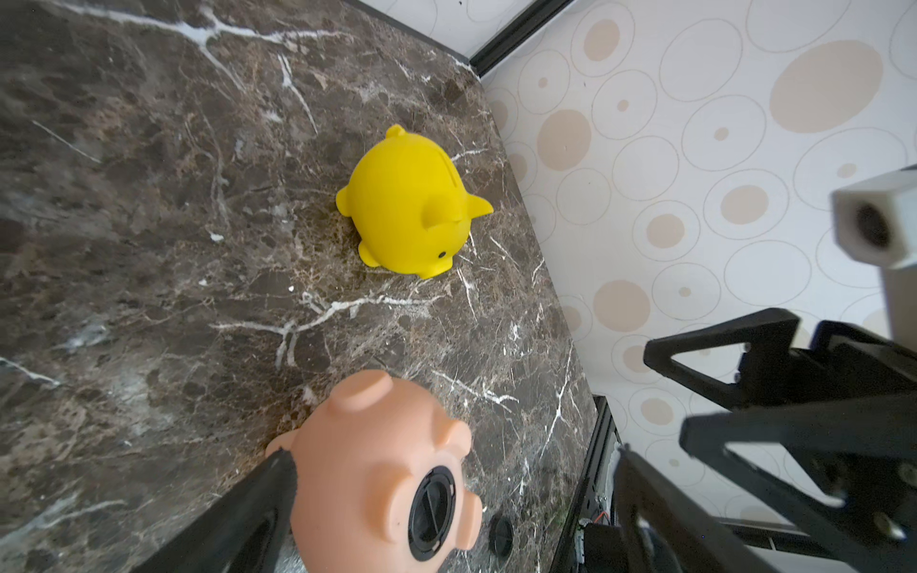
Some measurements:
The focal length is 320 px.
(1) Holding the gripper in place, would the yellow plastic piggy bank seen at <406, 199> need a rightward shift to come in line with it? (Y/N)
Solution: Y
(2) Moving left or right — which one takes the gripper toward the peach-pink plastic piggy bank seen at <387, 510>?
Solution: Left
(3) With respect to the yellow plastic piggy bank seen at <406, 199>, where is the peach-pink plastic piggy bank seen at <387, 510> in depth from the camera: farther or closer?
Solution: Closer
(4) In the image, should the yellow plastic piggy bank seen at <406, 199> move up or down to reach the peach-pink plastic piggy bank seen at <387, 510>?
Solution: Down
